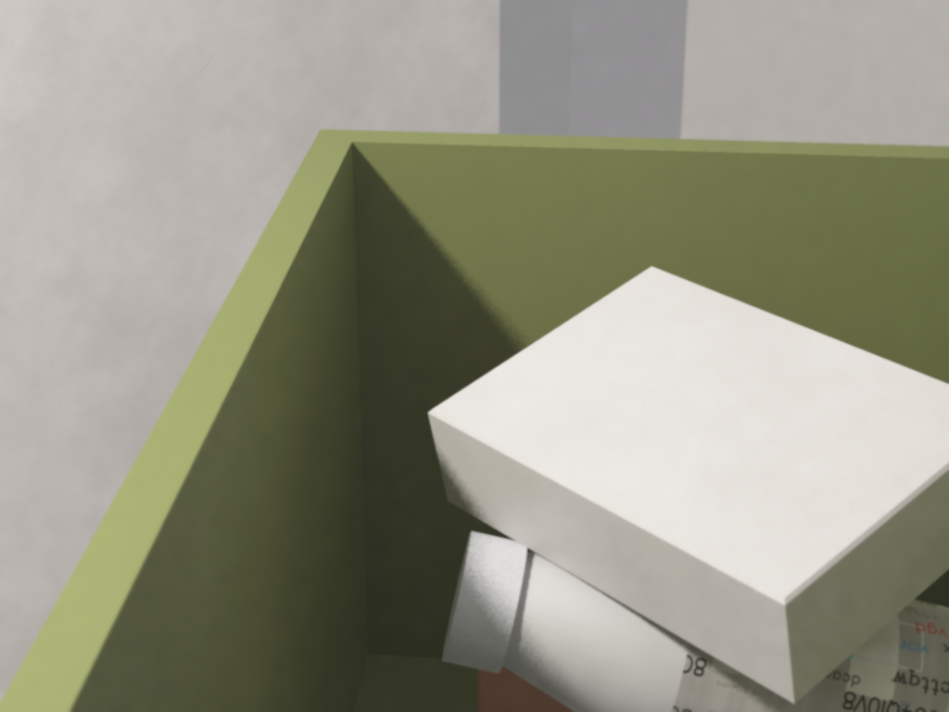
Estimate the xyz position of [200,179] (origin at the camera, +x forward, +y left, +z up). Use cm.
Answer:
(90.2, 14.0, 9.0)

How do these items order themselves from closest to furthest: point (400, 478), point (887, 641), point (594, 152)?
point (887, 641) < point (594, 152) < point (400, 478)

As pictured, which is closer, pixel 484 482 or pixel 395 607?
pixel 484 482

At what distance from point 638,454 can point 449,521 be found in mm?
162

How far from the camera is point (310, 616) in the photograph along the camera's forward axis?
443mm

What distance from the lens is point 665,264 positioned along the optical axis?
488mm

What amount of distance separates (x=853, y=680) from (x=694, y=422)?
65 mm

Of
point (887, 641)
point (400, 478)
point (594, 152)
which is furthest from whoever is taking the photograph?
point (400, 478)

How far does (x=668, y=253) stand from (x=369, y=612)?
0.490 ft

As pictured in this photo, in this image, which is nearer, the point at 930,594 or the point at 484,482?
the point at 484,482

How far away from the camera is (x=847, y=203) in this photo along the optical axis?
1.560 ft

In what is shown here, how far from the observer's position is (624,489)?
366mm

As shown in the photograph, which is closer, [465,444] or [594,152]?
[465,444]

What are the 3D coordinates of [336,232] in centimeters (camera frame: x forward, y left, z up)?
(46.2, 3.6, 3.2)

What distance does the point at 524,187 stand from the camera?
0.48 meters

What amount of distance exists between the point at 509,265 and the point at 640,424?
0.388 feet

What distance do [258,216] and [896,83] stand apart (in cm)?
252.7

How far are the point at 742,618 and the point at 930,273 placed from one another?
0.563 ft

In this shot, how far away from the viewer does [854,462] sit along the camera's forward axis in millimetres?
361

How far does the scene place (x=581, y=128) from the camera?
1698 mm

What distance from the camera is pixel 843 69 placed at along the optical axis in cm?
335.0

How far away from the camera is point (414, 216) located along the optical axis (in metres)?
0.49

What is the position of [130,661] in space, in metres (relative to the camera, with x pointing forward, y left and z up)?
(0.279, 0.054, -0.048)
